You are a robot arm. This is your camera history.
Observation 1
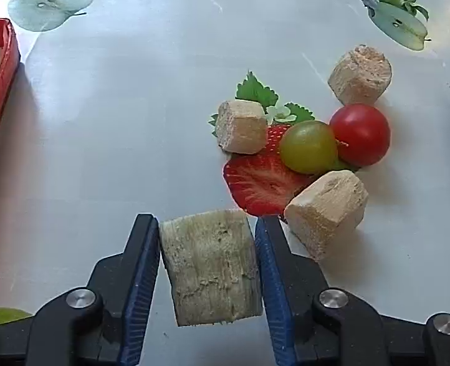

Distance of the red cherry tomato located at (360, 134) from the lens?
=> It's 17.8 cm away.
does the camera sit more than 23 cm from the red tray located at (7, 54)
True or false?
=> False.
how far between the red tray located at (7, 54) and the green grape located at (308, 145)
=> I get 15.0 cm.
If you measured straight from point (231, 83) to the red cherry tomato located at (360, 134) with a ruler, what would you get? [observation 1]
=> roughly 7.6 cm
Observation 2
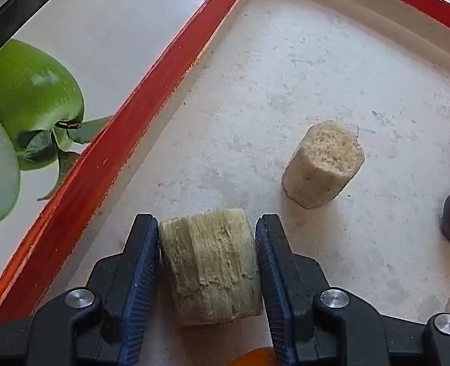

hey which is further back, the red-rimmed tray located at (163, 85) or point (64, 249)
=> The red-rimmed tray located at (163, 85).
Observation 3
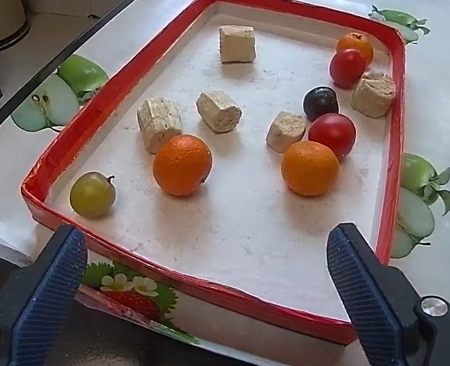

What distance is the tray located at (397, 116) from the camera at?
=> The depth is 25.9 cm.
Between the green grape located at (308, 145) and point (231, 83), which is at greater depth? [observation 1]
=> Point (231, 83).
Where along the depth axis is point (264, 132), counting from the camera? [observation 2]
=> It's about 15.9 cm away.
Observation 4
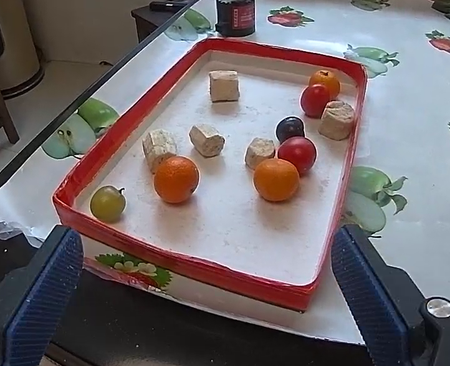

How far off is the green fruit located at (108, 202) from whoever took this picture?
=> 28.3 cm, roughly.
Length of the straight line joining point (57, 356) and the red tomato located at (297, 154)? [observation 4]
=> That's roughly 23.5 cm.
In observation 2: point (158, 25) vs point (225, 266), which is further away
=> Point (158, 25) is farther.
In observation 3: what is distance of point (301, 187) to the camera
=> Approximately 22.7 cm.
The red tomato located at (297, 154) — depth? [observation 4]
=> About 31.0 cm from the camera.
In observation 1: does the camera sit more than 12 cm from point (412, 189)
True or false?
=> True.
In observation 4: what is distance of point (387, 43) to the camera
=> I'd say 50.9 cm.
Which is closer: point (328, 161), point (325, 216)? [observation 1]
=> Pretty sure it's point (325, 216).
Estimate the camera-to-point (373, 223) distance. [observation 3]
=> I'd say 22.8 cm.
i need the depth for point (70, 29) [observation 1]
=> 20.8 cm or so.
